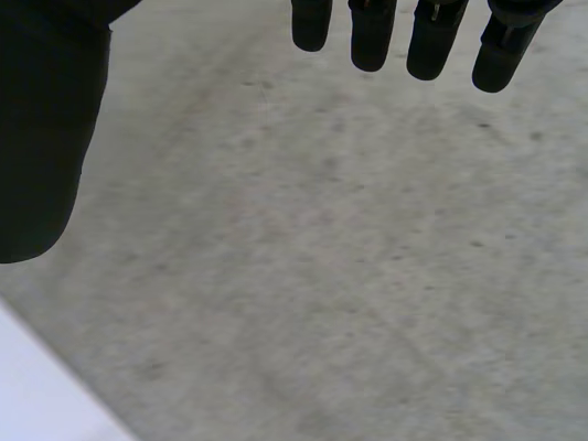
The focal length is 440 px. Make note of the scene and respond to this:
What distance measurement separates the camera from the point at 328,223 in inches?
20.81

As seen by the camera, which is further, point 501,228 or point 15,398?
point 501,228

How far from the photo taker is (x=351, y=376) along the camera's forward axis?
1.670 feet

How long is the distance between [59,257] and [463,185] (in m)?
0.507

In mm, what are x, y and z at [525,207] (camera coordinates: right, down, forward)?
(278, -15, 522)

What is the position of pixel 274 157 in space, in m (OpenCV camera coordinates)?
(-0.024, -0.078, 0.539)

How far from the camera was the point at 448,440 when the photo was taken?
49.8 centimetres

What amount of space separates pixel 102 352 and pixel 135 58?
14.67 inches

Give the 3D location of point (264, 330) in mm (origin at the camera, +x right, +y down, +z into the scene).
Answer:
(-35, 131, 518)

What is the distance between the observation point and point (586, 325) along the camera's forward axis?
50.5cm

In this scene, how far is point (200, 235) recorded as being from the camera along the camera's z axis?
0.533 meters

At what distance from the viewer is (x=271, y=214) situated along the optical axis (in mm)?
532

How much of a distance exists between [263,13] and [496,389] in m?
0.542

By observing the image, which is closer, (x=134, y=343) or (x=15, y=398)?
(x=15, y=398)

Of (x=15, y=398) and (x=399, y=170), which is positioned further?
(x=399, y=170)

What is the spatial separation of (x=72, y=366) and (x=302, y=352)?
28.1 cm

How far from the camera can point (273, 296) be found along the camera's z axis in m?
0.522

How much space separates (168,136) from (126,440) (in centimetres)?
36.5

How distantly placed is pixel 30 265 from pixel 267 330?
0.309 meters

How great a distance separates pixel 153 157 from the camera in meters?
0.545

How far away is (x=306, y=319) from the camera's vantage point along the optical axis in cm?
51.8
